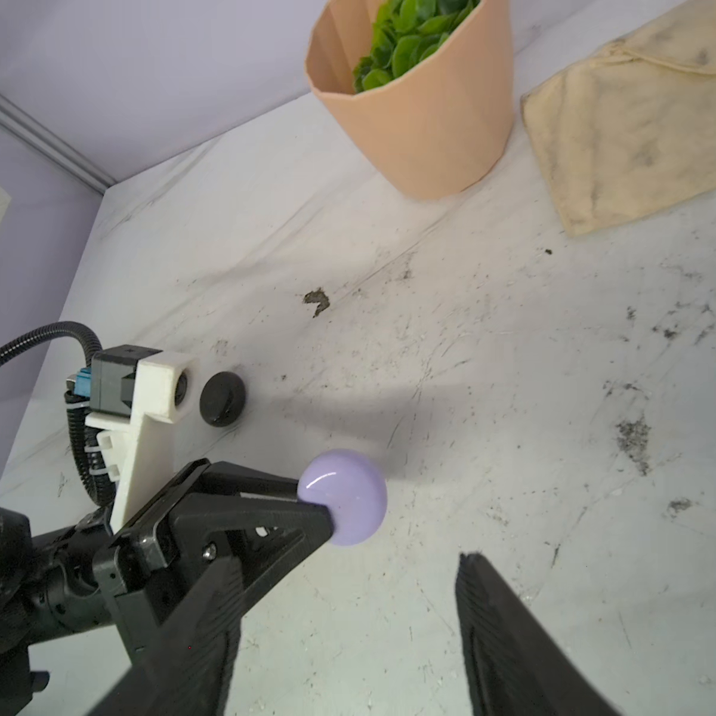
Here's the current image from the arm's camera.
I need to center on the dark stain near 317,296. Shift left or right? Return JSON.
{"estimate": "left"}
